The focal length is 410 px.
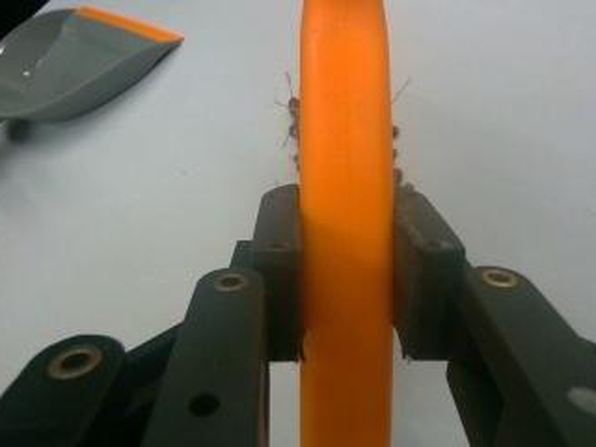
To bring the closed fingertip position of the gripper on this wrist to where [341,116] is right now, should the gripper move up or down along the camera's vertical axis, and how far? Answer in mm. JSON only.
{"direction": "up", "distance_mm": 27}

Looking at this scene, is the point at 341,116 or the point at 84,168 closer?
the point at 341,116

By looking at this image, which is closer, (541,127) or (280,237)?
(280,237)

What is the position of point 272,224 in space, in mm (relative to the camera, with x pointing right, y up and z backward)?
(-5, 0, -89)

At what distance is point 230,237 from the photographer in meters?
0.241

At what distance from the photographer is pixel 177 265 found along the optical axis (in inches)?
9.62

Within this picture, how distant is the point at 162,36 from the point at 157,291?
0.799ft

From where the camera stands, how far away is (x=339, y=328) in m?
0.091

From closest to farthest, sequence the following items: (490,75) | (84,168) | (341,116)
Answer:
(341,116) < (490,75) < (84,168)

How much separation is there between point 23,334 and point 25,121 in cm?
21.4

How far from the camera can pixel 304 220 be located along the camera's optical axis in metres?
0.093

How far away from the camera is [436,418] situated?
0.165 meters

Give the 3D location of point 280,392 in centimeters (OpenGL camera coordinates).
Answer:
(-0.8, -7.9, -19.1)

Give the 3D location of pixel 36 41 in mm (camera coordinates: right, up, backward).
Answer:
(-265, 184, -416)

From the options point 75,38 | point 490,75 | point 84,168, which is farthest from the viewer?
point 75,38

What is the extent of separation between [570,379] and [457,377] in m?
0.029

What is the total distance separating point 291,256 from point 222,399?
0.033 meters

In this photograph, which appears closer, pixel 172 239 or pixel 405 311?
pixel 405 311

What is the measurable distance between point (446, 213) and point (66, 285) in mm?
239

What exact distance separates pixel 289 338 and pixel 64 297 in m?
0.235

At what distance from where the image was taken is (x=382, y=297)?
0.092m

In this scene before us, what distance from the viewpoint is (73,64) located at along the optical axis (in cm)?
39.3

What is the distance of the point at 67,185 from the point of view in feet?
1.029

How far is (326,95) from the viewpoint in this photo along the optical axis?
0.260 ft

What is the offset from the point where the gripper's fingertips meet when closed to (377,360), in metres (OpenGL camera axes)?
(0.006, -0.025, 0.021)

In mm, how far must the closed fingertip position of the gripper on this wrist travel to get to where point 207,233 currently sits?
151

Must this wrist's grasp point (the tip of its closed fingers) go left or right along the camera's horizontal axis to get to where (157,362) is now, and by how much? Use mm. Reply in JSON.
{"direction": "left", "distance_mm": 36}
